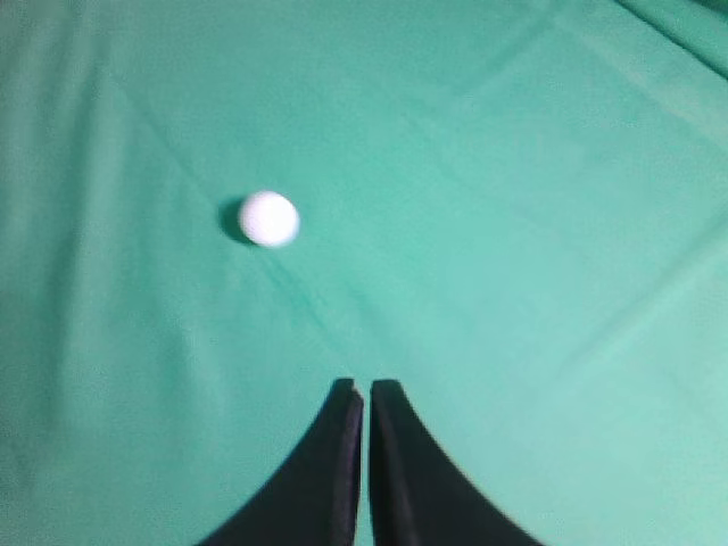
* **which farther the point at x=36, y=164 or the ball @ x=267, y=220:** point at x=36, y=164
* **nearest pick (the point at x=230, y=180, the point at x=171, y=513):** point at x=171, y=513
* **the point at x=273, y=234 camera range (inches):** 18
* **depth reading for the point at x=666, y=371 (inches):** 16
